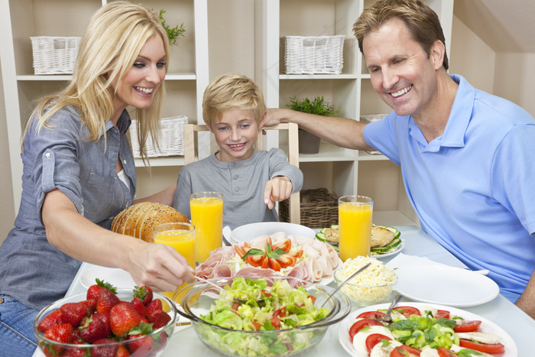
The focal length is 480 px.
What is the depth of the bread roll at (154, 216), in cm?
143.8
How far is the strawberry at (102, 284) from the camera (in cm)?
79.2
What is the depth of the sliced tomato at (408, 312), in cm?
91.1
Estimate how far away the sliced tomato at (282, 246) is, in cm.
115.2
